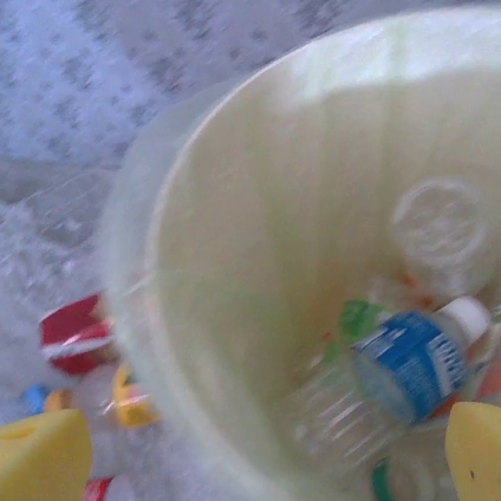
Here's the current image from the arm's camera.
What distance along the pointing axis separates the jaws from the white cap? In centimetres, please.
=> ~19.5cm.
left or right to line up w/ the white cap?
=> Right.
What direction, left or right, puts the gripper in line with the bin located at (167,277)?
=> Left.
how far away is the bin from the camera in this shot
In centimetres, please.
=> ~19.8cm.
